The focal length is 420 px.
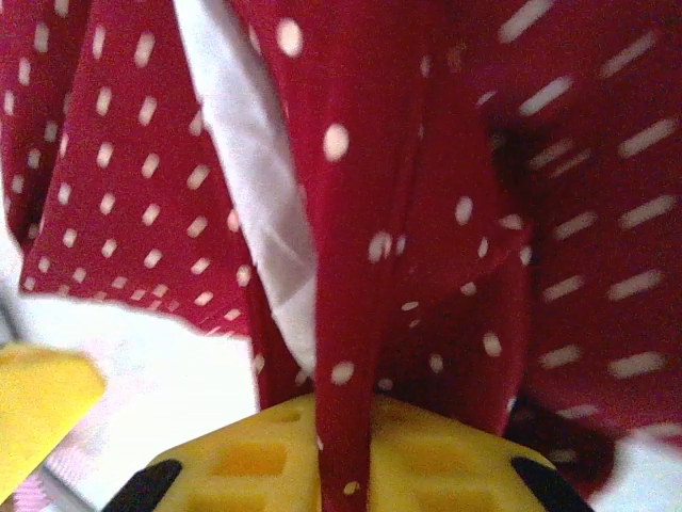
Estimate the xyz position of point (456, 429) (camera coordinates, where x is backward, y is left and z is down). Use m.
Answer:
(-0.072, -0.021, 0.030)

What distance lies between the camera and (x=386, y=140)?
2.45 inches

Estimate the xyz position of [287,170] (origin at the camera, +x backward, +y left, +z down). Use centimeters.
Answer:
(-7.7, 0.9, -1.6)

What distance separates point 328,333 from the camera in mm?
66

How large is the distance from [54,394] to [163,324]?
90mm

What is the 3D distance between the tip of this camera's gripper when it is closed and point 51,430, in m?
0.110

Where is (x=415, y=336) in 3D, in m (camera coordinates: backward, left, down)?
(-0.090, -0.017, 0.017)

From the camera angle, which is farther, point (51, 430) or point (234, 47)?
point (51, 430)

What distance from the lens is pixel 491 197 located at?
76 millimetres

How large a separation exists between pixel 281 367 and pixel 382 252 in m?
0.040

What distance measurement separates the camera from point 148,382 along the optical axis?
10.48 inches

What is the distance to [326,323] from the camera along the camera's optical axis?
66 millimetres

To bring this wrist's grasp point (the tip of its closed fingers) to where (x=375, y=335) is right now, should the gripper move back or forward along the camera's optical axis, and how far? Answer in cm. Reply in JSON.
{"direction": "back", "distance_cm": 2.5}

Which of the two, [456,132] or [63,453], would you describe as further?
[63,453]

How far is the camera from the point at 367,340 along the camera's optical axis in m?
0.067

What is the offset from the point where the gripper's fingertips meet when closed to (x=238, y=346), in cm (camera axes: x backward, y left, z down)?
(-9.8, 4.6, 0.5)

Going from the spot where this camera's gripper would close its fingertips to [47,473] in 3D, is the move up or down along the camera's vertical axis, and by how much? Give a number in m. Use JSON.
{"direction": "down", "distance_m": 0.269}

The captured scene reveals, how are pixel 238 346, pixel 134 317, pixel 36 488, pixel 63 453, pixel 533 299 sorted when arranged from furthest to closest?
pixel 36 488 → pixel 63 453 → pixel 134 317 → pixel 238 346 → pixel 533 299

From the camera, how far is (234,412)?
0.213 metres

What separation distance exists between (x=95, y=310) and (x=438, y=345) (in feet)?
0.875

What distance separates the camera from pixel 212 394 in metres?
0.220

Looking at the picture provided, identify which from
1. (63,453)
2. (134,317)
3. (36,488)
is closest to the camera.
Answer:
(134,317)

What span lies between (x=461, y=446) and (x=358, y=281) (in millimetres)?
32

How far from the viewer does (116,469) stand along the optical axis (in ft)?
1.233

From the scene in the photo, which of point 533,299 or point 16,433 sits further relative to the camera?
point 16,433

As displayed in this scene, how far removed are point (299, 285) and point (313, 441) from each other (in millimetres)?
28
